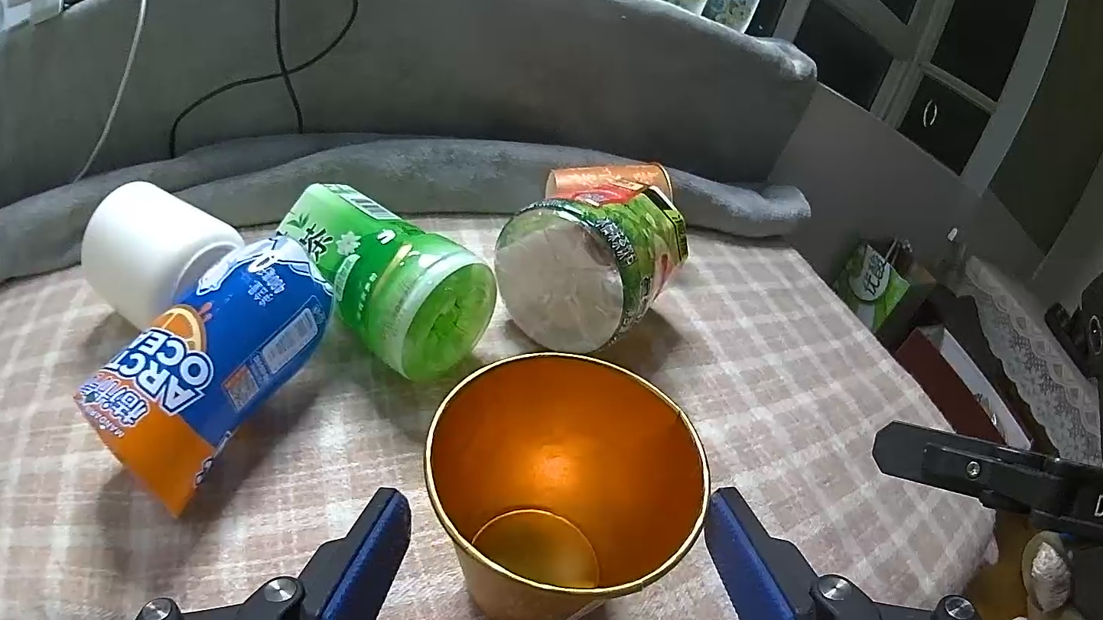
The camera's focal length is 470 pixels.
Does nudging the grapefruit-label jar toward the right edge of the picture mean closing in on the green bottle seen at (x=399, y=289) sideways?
No
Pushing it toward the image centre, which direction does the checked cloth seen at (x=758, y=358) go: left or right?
Left
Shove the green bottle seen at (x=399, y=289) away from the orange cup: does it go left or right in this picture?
Left
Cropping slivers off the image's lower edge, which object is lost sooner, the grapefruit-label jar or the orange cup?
The orange cup
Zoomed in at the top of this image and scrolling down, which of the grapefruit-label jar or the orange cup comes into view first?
The grapefruit-label jar
